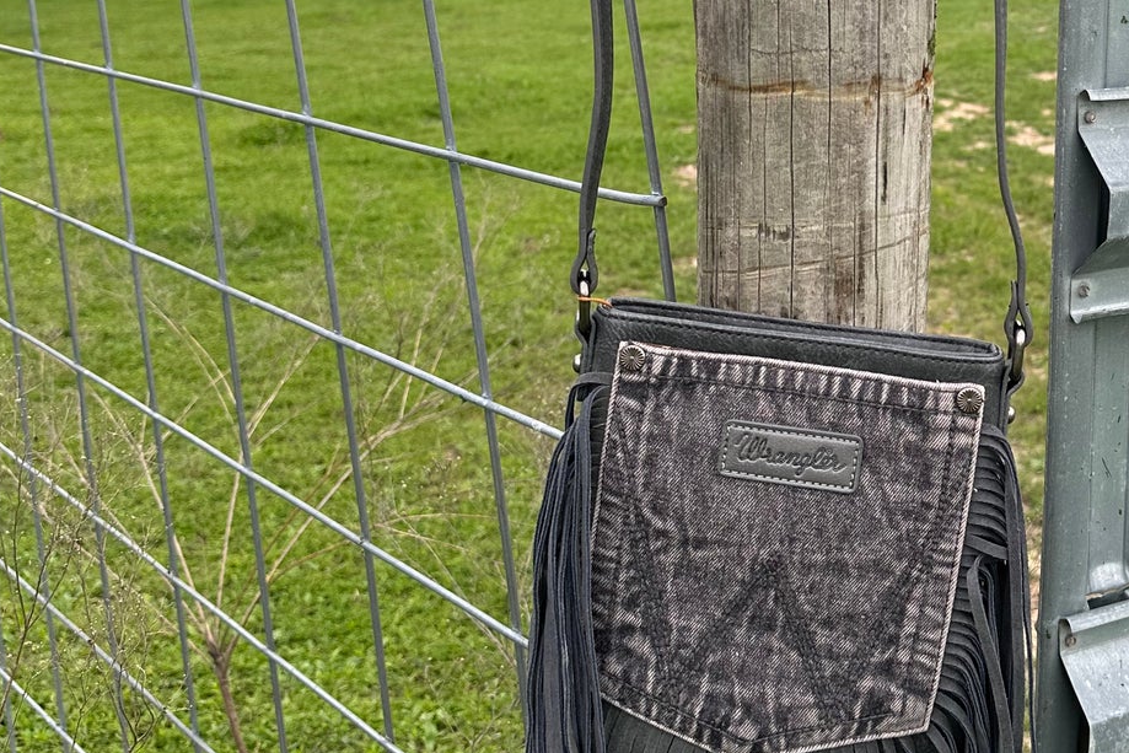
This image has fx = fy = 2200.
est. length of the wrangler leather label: 5.9 cm
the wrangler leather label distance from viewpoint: 94.1 cm
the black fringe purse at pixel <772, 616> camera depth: 94.0 cm
